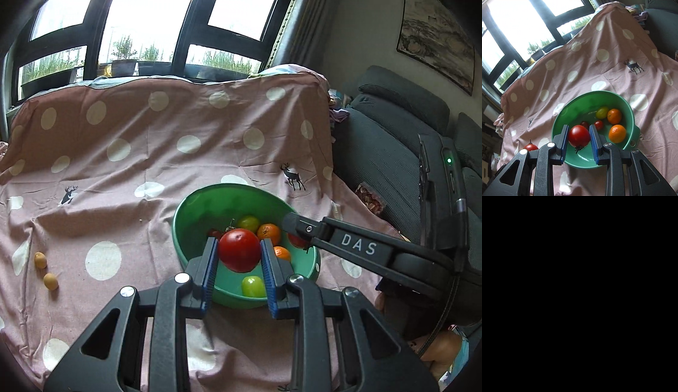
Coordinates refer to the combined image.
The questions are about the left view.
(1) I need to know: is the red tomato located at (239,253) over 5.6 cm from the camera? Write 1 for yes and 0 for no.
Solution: 1
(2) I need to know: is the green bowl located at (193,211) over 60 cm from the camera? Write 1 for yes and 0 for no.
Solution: 0
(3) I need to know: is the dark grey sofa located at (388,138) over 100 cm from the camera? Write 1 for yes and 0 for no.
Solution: 0
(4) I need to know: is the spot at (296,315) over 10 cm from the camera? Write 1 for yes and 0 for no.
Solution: 0
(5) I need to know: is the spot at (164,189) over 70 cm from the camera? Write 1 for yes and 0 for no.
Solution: 0
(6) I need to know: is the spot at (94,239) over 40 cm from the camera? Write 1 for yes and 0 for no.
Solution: 0
